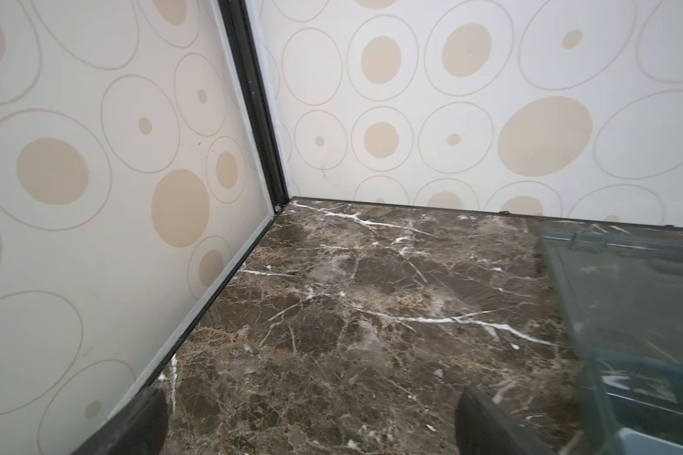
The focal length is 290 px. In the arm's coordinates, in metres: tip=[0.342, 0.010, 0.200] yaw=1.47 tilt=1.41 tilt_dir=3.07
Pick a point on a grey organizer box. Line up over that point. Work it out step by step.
Grey organizer box: at (645, 292)
Where the gripper would land: below the image
Offset right in the image: about 0.342 m
Offset up in the image: about 0.173 m
Image right, in the arm's axes = (cos(yaw), sin(yaw)) = (cos(1.47), sin(1.47)) = (0.101, 0.995)
Image up, in the arm's axes = (-sin(yaw), cos(yaw)) = (-0.995, 0.101)
Move = offset right * image right + offset up * image up = 0.342 * (0.101, 0.995) + 0.173 * (-0.995, 0.101) = (-0.138, 0.358) m
Target = tip + move = (0.342, 0.010) + (-0.138, 0.358) = (0.204, 0.368) m
Length of the move = sqrt((-0.138)^2 + 0.358^2) = 0.384 m
Already lined up (within 0.02 m)? 0.384 >= 0.02, so no
